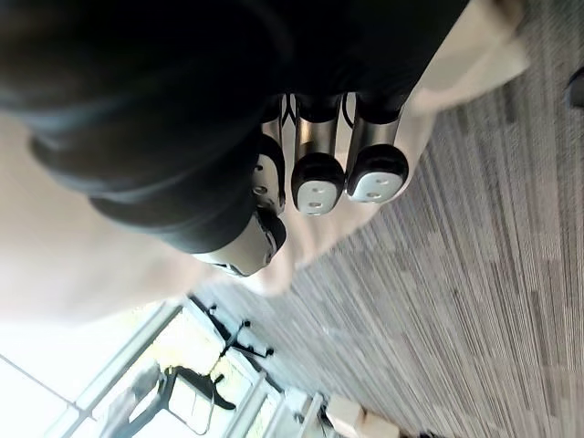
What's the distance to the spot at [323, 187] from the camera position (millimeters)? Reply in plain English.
It's 109 mm away.

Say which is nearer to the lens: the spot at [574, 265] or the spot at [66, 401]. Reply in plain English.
It looks like the spot at [574, 265] is nearer.

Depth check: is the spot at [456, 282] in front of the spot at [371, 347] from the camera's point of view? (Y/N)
Y

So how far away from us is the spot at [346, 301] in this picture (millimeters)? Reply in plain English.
Maybe 1079 mm.

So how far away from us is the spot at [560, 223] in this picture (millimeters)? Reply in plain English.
513 mm, roughly.

